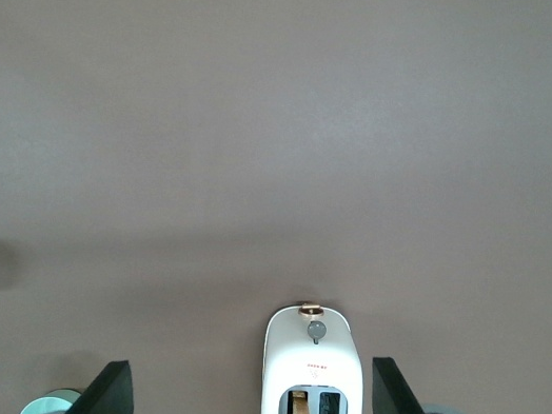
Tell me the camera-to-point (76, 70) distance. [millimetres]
648 mm
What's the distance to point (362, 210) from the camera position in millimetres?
652 mm
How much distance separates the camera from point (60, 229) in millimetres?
676 mm
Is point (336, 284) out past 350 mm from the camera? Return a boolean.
True
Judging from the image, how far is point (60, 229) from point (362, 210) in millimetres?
498 mm
